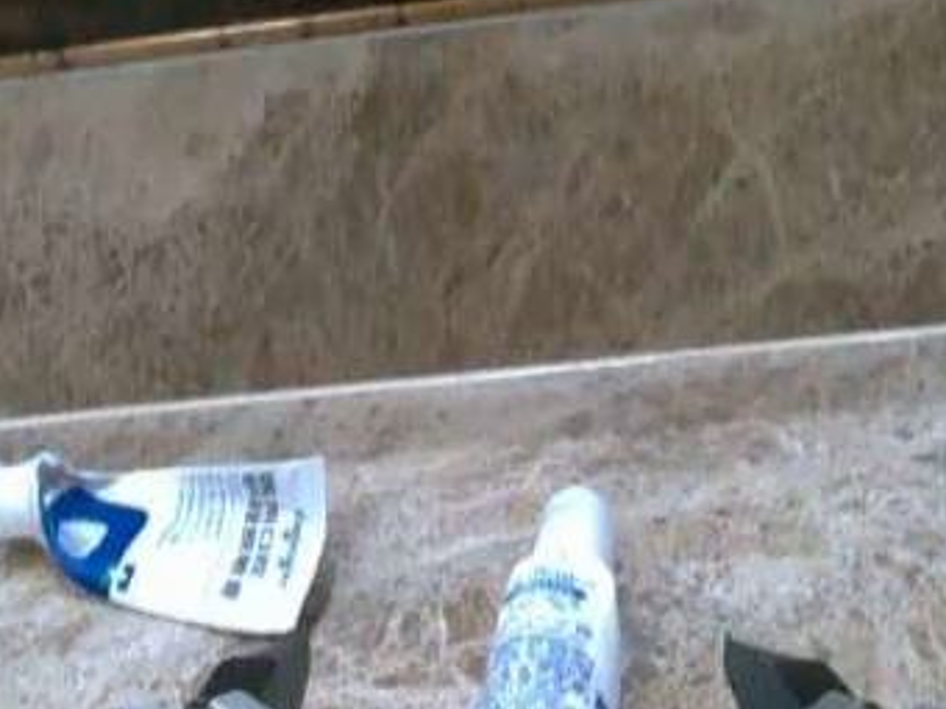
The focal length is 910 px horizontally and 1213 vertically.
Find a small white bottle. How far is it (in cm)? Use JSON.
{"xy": [546, 652], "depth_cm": 24.3}
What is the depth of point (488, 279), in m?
0.411
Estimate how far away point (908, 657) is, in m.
0.274
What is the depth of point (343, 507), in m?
0.366
